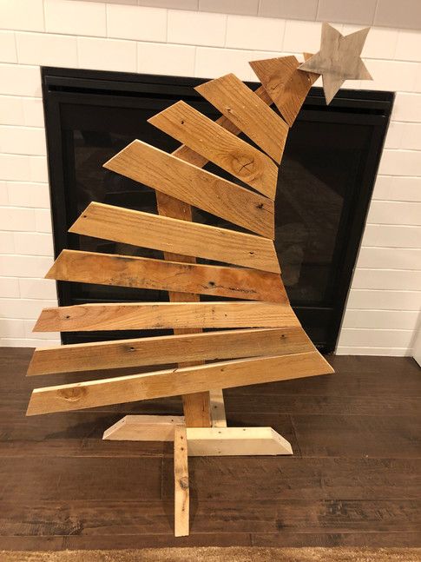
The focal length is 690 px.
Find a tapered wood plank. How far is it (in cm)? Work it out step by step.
Location: (175, 383)
Edges: (29, 401), (326, 362)
Size in the image = sqrt((326 - 29)**2 + (401 - 362)**2) = 300 px
Physical size ~ 73.7 cm
Depth = focal length * physical size / size in the image = 690 * 73.7 / 300 = 169.5 cm
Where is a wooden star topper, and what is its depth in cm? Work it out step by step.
Location: (338, 59)
Edges: (326, 102), (366, 27)
Size in the image = sqrt((366 - 326)**2 + (102 - 27)**2) = 85 px
Physical size ~ 18.1 cm
Depth = focal length * physical size / size in the image = 690 * 18.1 / 85 = 146.9 cm
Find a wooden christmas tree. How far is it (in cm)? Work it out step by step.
Location: (174, 233)
Edges: (177, 532), (326, 24)
Size in the image = sqrt((326 - 177)**2 + (532 - 24)**2) = 529 px
Physical size ~ 123.5 cm
Depth = focal length * physical size / size in the image = 690 * 123.5 / 529 = 161.1 cm
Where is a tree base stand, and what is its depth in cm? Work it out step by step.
Location: (198, 445)
Edges: (102, 438), (290, 445)
Size in the image = sqrt((290 - 102)**2 + (445 - 438)**2) = 188 px
Physical size ~ 49.7 cm
Depth = focal length * physical size / size in the image = 690 * 49.7 / 188 = 182.4 cm
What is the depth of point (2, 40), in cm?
179.9
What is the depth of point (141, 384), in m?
1.69
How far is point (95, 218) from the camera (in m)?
1.52
